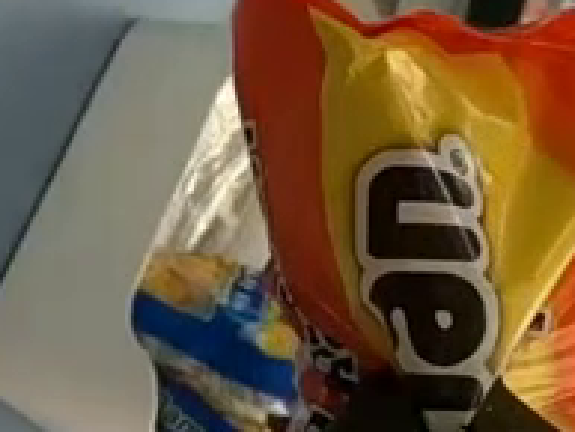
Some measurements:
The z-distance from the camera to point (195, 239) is 46 centimeters.
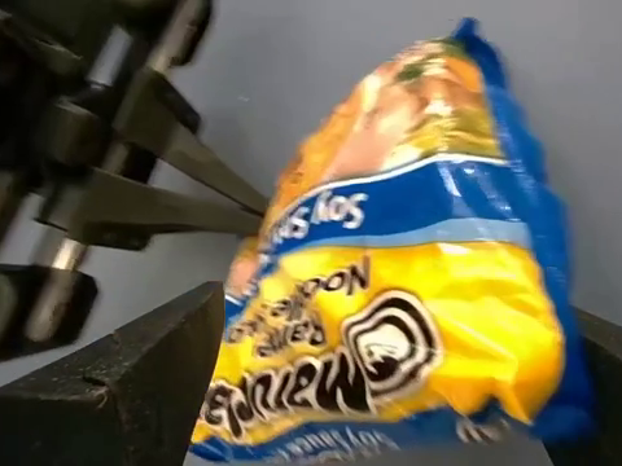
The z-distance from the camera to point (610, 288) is 11 centimeters.
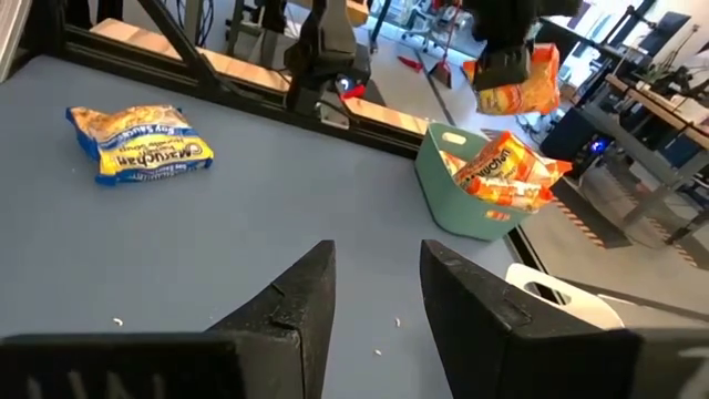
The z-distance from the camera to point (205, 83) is 55 centimeters.
